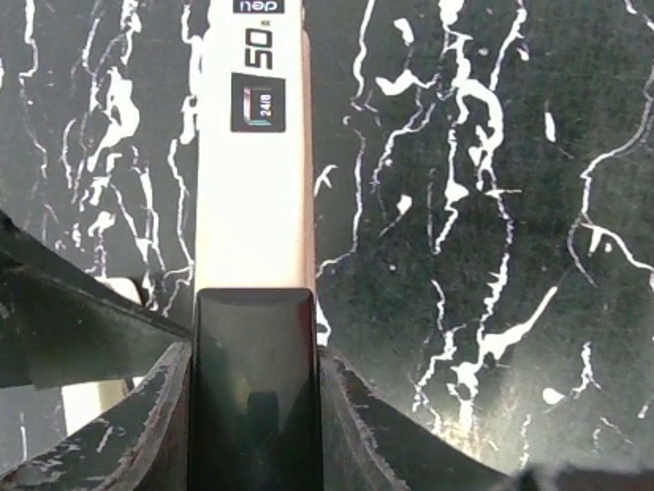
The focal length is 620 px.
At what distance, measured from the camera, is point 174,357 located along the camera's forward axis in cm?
13.3

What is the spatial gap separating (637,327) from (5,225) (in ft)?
0.67

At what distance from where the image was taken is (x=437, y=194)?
0.25 meters

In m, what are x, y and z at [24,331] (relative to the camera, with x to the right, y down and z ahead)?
(-0.098, 0.028, 0.191)

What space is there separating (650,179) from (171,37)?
227mm

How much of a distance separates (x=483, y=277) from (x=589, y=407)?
5.8 centimetres

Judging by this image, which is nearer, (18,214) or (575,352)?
(575,352)

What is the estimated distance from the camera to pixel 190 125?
31.1 cm

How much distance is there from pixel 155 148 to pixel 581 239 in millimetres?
210

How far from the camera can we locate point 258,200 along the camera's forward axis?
5.52 inches

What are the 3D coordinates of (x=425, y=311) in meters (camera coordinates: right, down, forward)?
(0.039, 0.027, 0.251)

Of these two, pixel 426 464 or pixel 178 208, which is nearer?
pixel 426 464

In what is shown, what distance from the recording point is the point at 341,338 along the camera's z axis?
27.0 cm

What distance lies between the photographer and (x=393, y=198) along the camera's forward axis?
258 mm

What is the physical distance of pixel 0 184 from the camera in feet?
1.29

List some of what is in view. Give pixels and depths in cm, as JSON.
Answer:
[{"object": "stapler", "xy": [255, 137], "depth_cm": 14.6}]

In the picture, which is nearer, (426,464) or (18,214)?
(426,464)

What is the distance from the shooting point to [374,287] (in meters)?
0.26
